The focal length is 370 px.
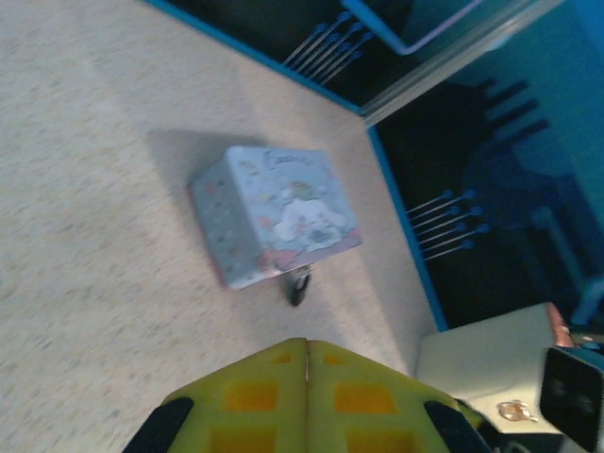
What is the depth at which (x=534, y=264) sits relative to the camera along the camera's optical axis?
0.647m

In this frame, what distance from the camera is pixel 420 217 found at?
0.795 m

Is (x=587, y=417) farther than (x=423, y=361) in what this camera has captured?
No

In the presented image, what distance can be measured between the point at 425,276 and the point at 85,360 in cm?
64.3

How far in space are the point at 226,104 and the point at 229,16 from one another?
0.539ft

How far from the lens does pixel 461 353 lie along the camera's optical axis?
53.4cm

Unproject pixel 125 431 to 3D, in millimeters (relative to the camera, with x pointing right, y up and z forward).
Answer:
(-125, -146, 258)

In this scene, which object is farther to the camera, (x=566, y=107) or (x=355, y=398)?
(x=566, y=107)

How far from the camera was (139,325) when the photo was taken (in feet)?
0.965

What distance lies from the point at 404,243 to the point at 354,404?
2.240 ft

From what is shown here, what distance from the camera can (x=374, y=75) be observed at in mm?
768

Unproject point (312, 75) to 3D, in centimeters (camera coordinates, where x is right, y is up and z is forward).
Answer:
(2.1, 29.5, 72.0)

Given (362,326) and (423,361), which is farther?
(423,361)

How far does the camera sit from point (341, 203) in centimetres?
45.1

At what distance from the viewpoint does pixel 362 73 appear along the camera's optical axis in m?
0.756

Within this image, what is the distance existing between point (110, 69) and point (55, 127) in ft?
0.334

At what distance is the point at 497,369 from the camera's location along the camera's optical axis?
47.9cm

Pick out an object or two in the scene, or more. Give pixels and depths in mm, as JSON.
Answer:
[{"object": "pale blue cartoon tin", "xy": [275, 212], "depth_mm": 354}, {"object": "padlock", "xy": [299, 286], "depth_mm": 417}]
